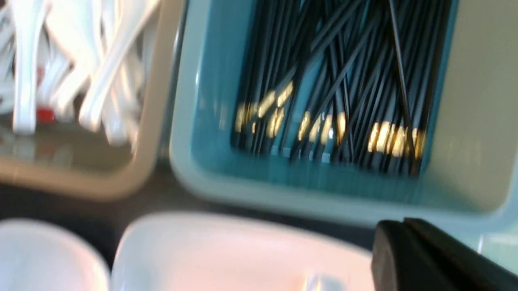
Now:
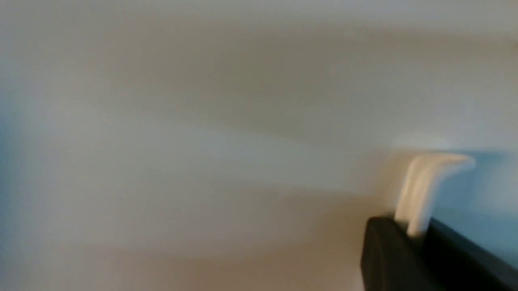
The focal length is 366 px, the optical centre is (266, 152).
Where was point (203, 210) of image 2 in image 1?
out of view
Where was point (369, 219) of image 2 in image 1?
on the gripper
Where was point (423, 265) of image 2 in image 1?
on the gripper
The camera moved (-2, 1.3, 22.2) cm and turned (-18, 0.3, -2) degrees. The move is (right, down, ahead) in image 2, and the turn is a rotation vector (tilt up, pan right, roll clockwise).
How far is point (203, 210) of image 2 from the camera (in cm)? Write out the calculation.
Same point in image 1: out of view, so can't triangulate
Depth ~ 11.6 cm
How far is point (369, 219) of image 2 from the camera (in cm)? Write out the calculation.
Same point in image 1: it moves with the camera, so can't triangulate
Depth ~ 11.0 cm
